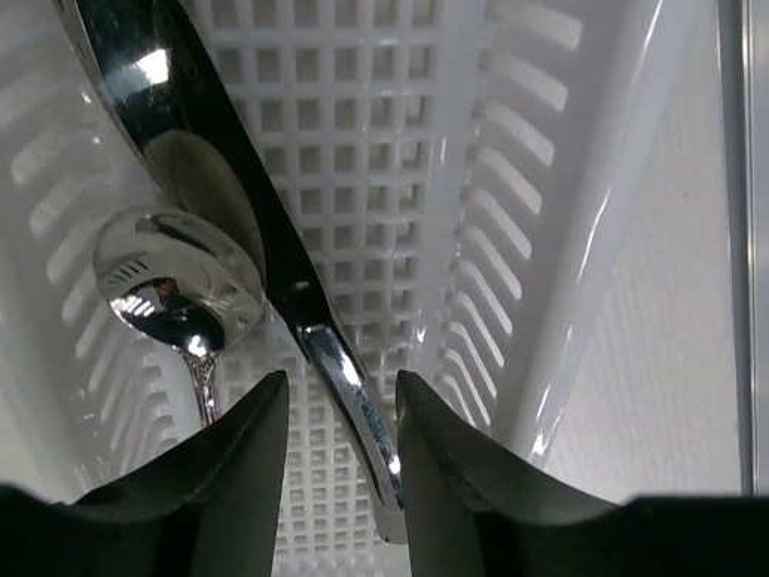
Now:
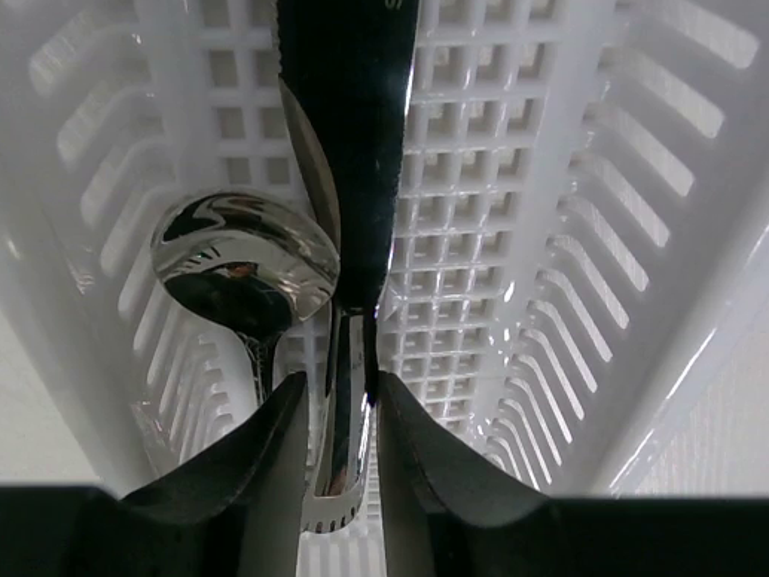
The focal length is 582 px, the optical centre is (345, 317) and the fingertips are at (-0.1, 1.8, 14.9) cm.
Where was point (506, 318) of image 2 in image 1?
[427, 309]
